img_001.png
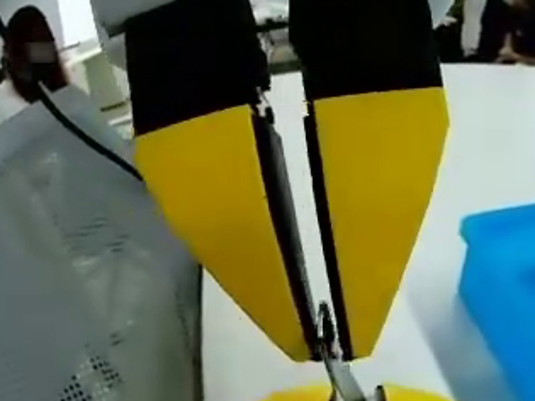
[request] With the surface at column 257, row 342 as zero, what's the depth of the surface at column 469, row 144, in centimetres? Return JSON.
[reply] {"value_cm": 15.9}
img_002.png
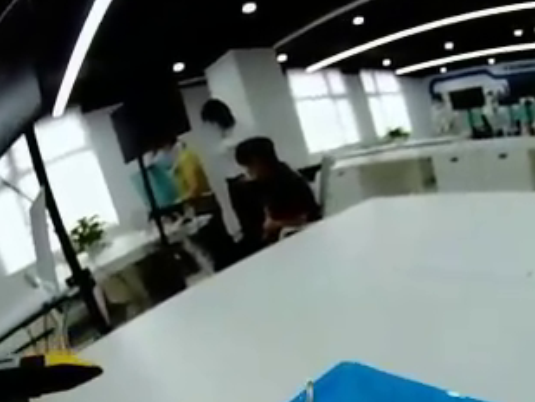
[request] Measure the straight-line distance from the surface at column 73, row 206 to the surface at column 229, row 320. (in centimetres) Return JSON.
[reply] {"value_cm": 394.6}
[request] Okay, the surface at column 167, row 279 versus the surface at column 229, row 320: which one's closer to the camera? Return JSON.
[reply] {"value": "surface at column 229, row 320"}
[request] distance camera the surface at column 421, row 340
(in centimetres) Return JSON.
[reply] {"value_cm": 35.4}
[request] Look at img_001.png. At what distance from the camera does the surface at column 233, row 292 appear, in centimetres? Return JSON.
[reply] {"value_cm": 5.7}
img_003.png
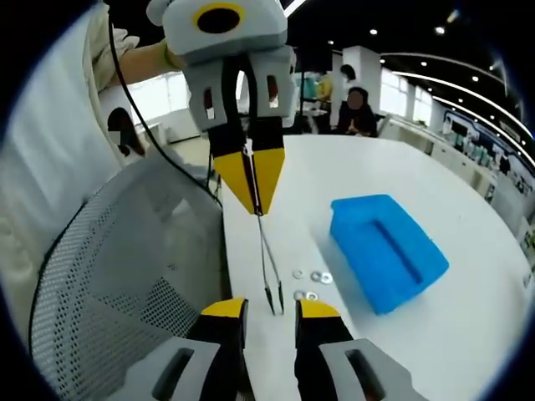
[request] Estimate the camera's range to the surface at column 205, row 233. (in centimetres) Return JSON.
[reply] {"value_cm": 27.4}
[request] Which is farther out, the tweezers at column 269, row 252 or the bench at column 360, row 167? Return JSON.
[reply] {"value": "bench"}
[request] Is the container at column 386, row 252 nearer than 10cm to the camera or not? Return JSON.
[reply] {"value": false}
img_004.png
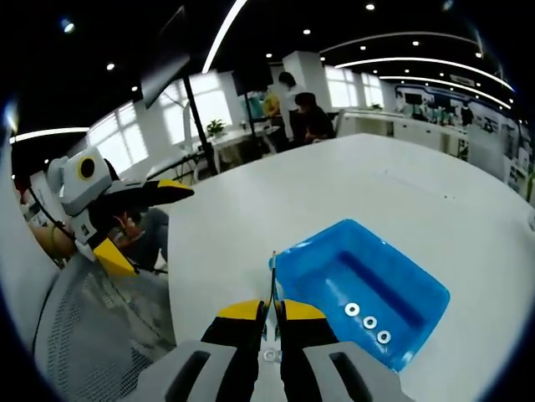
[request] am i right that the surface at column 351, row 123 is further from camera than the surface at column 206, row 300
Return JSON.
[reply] {"value": true}
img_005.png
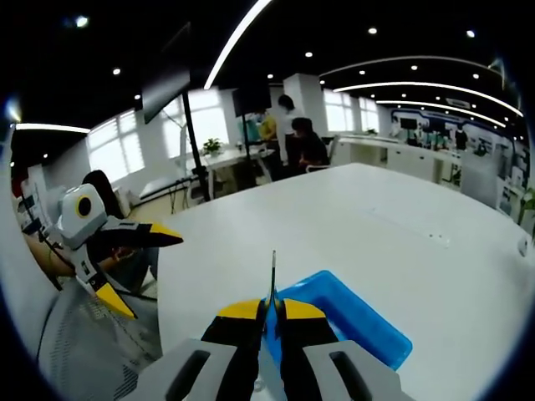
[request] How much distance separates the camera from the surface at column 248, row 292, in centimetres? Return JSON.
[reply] {"value_cm": 27.7}
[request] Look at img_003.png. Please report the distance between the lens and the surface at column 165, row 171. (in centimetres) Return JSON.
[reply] {"value_cm": 22.0}
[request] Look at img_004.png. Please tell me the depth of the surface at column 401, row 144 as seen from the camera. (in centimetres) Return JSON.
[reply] {"value_cm": 68.8}
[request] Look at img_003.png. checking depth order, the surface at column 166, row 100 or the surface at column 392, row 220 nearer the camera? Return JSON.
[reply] {"value": "surface at column 392, row 220"}
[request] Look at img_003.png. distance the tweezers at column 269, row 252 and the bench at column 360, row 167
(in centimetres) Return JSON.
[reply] {"value_cm": 40.4}
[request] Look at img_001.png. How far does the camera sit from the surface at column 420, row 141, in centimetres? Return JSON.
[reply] {"value_cm": 4.7}
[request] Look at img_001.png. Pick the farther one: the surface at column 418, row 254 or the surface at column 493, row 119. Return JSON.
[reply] {"value": "surface at column 493, row 119"}
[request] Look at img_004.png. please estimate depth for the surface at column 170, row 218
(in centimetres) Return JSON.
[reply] {"value_cm": 45.6}
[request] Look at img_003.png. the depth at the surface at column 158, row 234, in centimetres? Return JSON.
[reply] {"value_cm": 20.1}
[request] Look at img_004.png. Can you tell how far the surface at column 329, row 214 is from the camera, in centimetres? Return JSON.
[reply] {"value_cm": 32.4}
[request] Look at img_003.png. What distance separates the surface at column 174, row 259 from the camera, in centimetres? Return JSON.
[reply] {"value_cm": 21.5}
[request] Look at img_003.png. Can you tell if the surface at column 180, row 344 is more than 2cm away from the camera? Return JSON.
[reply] {"value": true}
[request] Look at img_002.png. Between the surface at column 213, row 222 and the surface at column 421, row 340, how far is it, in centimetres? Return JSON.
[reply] {"value_cm": 237.5}
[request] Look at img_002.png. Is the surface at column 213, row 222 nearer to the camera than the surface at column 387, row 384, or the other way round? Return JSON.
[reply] {"value": "surface at column 387, row 384"}
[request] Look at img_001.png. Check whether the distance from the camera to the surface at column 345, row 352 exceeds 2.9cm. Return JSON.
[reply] {"value": true}
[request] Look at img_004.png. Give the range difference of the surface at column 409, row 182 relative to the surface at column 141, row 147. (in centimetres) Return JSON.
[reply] {"value_cm": -267.3}
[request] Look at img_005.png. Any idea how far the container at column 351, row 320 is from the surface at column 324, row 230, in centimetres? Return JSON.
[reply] {"value_cm": 25.2}
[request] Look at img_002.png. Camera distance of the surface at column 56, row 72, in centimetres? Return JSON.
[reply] {"value_cm": 321.2}
